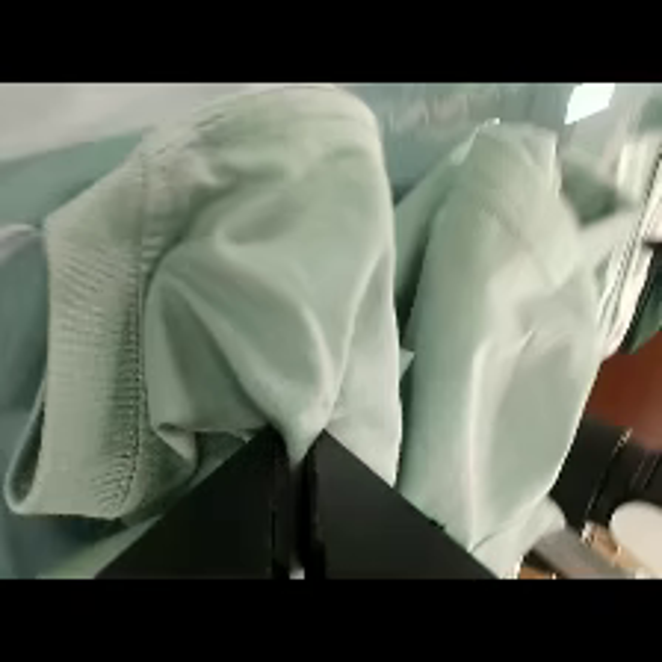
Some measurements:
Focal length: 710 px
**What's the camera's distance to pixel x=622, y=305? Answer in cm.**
It's 76.4 cm away.

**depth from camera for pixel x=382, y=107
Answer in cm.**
Its depth is about 26.0 cm.

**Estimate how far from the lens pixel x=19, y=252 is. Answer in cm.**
It's 16.0 cm away.

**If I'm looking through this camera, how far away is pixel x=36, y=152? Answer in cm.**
Roughly 15.5 cm.

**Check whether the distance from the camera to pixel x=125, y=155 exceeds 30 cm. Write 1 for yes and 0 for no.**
0

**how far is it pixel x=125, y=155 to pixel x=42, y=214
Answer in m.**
They're about 0.026 m apart.

